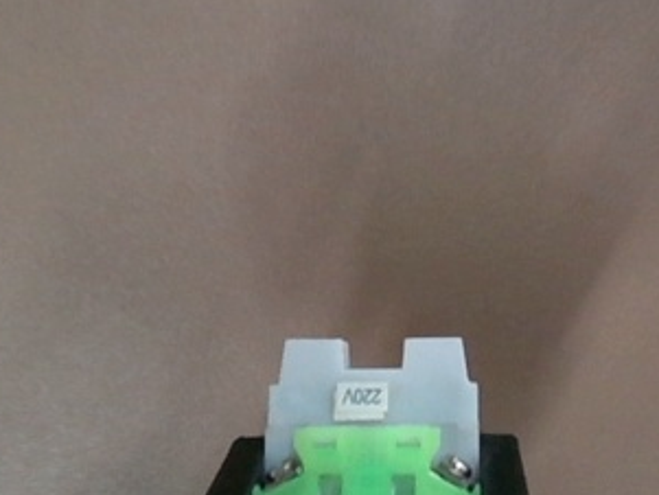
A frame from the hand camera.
Need depth of the red button at x=371, y=456 from the camera. Use a full sentence.
=> The distance between the lens and the red button at x=371, y=456 is 5.9 in.
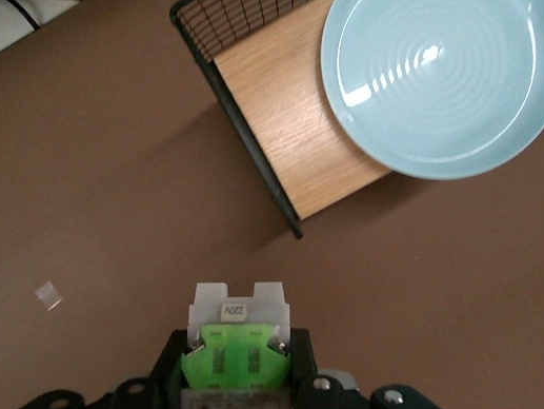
Need depth of the surface at x=353, y=307 from the camera. Use a full sentence.
=> The distance between the lens and the surface at x=353, y=307 is 19.8 in.
